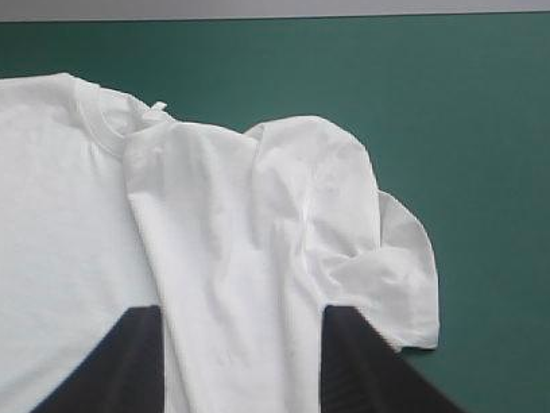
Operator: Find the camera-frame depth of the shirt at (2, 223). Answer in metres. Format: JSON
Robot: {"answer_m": 0.582}
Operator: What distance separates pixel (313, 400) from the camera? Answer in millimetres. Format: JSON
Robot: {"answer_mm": 498}
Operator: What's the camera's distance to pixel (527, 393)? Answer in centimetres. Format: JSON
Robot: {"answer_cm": 50.8}
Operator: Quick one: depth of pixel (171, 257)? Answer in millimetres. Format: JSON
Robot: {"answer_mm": 552}
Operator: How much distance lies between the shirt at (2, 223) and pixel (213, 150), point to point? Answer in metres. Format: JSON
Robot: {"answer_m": 0.200}
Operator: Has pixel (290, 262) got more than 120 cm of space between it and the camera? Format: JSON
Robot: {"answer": false}
